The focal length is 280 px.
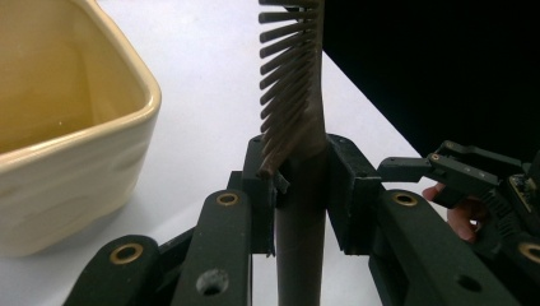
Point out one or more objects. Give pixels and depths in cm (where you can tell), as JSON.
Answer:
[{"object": "cup", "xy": [69, 128]}, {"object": "hairbrush", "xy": [299, 121], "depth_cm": 8.6}]

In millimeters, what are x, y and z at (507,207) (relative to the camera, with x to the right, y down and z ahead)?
(166, 38, 192)

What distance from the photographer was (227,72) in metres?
0.315

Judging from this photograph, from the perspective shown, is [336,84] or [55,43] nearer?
[55,43]

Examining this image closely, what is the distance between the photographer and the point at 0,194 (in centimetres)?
8.9

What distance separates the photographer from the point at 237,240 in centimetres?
6.0

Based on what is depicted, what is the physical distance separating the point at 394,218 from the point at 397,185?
32.4 centimetres

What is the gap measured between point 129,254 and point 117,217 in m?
0.149

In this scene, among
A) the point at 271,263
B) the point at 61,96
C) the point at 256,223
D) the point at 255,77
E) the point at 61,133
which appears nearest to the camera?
the point at 256,223

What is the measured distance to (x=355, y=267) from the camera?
266 millimetres

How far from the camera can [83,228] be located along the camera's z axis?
17.6 cm

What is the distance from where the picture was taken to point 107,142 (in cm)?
10.6

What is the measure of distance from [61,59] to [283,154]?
0.476ft

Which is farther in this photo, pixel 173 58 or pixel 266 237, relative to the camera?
pixel 173 58

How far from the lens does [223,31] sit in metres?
0.351

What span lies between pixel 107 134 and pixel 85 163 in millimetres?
17

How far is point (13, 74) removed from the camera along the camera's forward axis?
0.143m

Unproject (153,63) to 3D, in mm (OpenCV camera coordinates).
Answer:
(-115, -89, 271)
